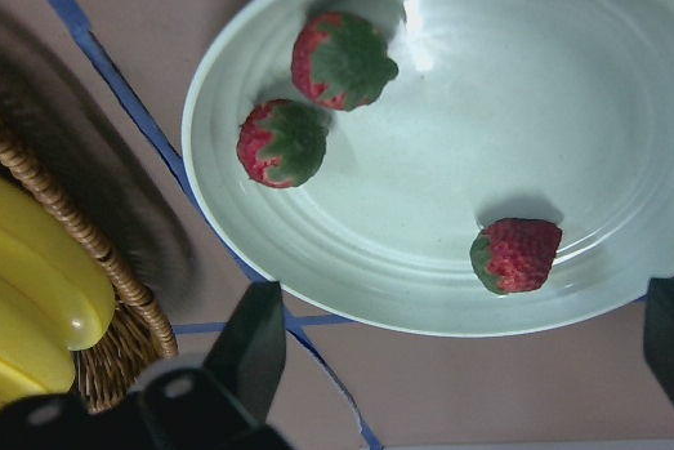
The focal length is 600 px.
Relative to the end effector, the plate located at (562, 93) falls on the right.
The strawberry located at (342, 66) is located 2.8 inches from the end effector's fingertips.
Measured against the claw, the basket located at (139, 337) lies left.
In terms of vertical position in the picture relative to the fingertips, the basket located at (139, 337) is further down.
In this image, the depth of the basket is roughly 12.4 inches.
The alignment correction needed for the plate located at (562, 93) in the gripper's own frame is 1.4 inches right and 1.8 inches up.
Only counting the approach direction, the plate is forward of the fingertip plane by 2.3 inches.
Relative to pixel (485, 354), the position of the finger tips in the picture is higher.
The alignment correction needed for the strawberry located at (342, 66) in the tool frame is 1.4 inches left and 2.2 inches up.
